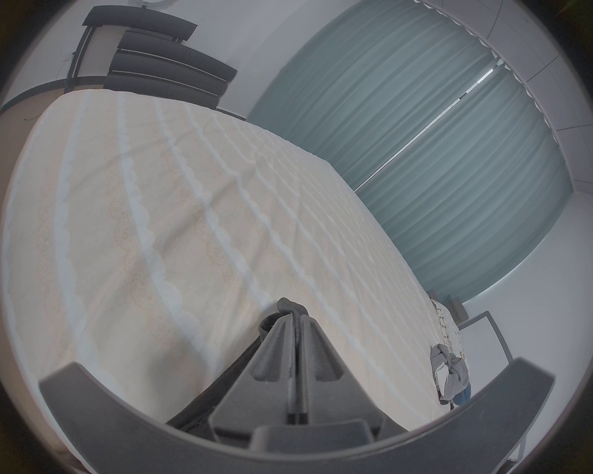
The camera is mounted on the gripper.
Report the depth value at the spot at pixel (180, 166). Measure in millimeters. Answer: 178 millimeters
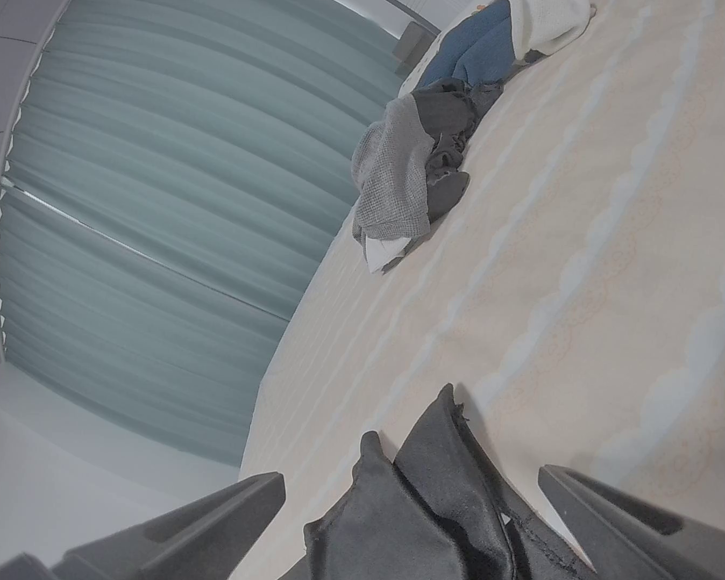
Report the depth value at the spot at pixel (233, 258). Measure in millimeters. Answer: 1579 millimeters
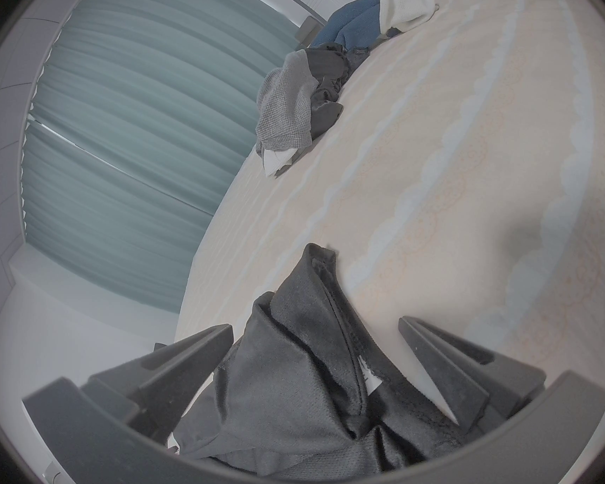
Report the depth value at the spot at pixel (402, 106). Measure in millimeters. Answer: 131 millimeters
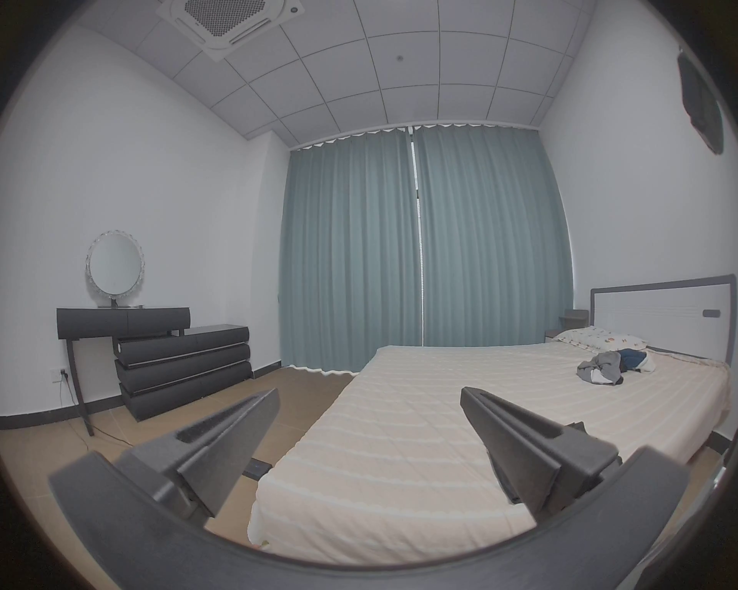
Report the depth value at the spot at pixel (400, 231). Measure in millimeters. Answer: 1971 millimeters
